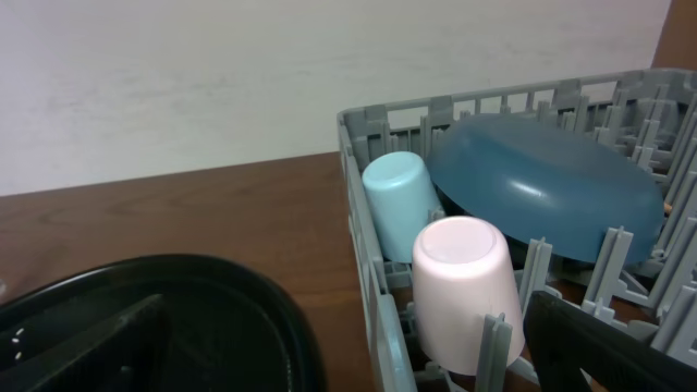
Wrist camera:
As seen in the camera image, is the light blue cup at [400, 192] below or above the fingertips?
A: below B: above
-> B
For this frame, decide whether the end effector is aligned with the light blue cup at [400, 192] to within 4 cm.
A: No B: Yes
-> A
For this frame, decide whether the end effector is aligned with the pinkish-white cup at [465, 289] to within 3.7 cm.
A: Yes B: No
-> B
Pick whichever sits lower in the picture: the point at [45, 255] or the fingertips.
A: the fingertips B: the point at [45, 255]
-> A
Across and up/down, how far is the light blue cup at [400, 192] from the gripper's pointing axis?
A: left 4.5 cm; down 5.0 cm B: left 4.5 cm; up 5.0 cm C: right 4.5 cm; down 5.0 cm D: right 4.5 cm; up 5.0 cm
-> C
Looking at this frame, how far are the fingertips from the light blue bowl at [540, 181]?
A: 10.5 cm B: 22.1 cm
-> B
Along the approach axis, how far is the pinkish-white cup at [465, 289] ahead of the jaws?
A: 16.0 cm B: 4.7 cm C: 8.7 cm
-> C
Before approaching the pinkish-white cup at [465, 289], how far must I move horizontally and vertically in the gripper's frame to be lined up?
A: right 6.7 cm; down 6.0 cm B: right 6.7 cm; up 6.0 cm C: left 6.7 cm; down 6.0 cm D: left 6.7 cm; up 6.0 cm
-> A
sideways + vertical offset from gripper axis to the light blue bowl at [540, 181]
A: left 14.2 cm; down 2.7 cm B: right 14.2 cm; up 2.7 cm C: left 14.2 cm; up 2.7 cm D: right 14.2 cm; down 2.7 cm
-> D
